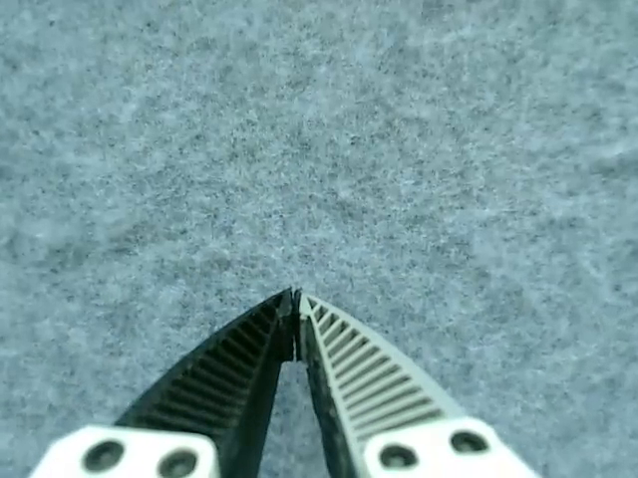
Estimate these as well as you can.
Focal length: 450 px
Depth estimate for point 545,342, please. Answer in a sentence. Answer: The camera is 131 mm from point 545,342.
quick q: point 248,192 under 300 mm from the cam? Reply YES or NO. Answer: YES
how far away is point 57,438 from the camera in this shot
Answer in a sentence. Answer: Its depth is about 133 mm.
